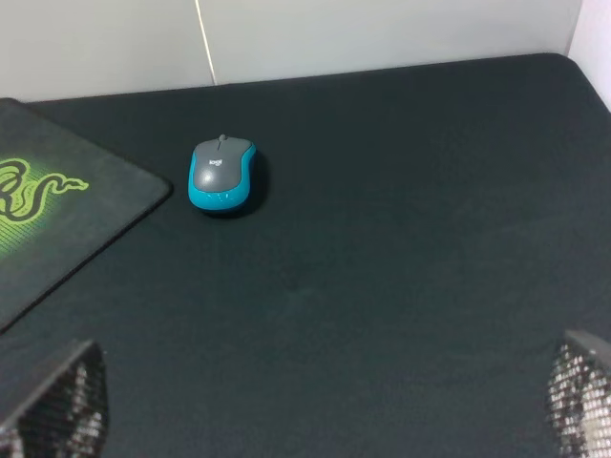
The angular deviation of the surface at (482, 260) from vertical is 90 degrees.
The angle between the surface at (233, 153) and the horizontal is 17 degrees.
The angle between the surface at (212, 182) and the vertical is 62 degrees.
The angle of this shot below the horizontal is 47 degrees.
